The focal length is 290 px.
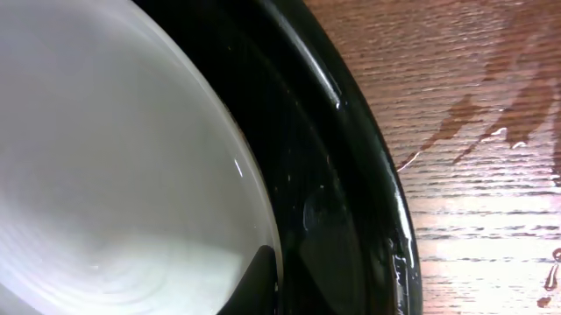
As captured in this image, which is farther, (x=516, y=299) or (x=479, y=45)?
(x=516, y=299)

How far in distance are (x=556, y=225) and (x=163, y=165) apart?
0.144m

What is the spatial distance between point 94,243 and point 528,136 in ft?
0.575

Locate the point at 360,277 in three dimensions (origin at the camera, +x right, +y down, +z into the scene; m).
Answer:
(0.031, 0.046, 0.107)

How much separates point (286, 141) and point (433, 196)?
0.185ft

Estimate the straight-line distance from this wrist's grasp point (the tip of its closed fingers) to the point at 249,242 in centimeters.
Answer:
2.1

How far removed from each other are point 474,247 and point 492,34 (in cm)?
7.4

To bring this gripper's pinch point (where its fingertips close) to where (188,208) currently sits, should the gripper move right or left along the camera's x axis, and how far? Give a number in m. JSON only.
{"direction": "left", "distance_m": 0.036}

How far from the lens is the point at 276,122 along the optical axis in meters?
0.101

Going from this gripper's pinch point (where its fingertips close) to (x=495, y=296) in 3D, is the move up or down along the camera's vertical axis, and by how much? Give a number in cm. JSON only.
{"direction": "down", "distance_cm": 2.0}

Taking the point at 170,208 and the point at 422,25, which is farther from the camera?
the point at 170,208

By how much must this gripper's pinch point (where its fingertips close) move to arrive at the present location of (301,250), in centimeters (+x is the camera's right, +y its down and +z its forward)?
(1.0, 0.3, 1.9)

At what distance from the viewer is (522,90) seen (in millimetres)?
87

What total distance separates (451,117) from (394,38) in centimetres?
3.2

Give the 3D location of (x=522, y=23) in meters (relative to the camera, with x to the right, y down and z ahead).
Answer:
(0.071, -0.039, 0.081)

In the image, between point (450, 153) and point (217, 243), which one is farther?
point (217, 243)

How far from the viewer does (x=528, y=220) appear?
0.099 meters

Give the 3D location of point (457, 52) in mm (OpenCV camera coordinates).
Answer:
(55, -32, 86)

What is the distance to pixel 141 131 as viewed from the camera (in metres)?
0.109

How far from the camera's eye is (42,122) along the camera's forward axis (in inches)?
4.45

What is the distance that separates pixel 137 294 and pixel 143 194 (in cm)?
5.3

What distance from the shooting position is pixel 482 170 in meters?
0.096

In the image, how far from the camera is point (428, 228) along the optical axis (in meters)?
0.105

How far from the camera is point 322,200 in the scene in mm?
106

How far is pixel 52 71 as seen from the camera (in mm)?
106
